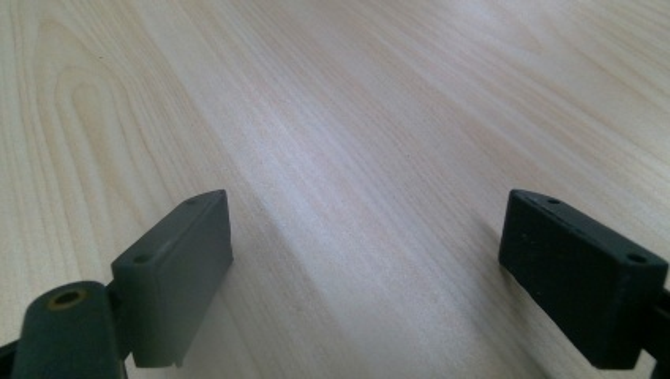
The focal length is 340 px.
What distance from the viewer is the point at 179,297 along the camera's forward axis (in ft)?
0.214

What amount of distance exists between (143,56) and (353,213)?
0.380ft

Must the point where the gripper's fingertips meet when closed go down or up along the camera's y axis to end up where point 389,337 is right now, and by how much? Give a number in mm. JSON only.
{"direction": "down", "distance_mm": 34}

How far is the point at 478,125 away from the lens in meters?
0.128

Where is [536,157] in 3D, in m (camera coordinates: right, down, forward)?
(0.072, -0.011, 0.121)

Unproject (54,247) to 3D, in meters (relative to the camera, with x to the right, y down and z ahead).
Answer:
(-0.087, 0.018, 0.106)

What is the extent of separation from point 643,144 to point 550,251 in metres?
0.089

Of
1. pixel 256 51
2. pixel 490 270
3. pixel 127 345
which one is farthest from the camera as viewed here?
pixel 256 51

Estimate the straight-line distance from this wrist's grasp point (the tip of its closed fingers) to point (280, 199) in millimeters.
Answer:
27

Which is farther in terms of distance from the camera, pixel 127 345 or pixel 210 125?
pixel 210 125

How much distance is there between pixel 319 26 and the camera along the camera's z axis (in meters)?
0.156

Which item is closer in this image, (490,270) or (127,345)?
(127,345)

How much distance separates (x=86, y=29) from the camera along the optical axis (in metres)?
0.156

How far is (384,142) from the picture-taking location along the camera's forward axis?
0.408ft

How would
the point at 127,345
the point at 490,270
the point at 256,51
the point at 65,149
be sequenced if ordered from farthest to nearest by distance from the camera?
the point at 256,51
the point at 65,149
the point at 490,270
the point at 127,345

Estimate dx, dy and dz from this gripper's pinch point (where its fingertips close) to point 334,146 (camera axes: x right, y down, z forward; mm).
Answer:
(-9, -22, 12)

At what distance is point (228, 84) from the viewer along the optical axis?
0.456 ft

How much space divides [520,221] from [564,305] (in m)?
0.020

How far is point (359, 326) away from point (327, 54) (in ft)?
0.359

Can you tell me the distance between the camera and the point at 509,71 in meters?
0.141

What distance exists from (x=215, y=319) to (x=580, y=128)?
0.142 meters

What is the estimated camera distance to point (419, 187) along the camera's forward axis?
0.379 ft

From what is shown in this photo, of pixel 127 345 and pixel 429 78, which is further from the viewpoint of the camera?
pixel 429 78

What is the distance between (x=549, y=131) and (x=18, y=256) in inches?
7.20

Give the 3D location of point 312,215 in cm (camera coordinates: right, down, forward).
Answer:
(-0.7, 0.9, 11.1)

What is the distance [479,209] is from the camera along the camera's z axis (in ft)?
0.366

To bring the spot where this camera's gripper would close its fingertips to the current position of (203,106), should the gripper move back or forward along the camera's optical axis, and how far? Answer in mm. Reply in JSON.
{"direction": "forward", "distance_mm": 21}
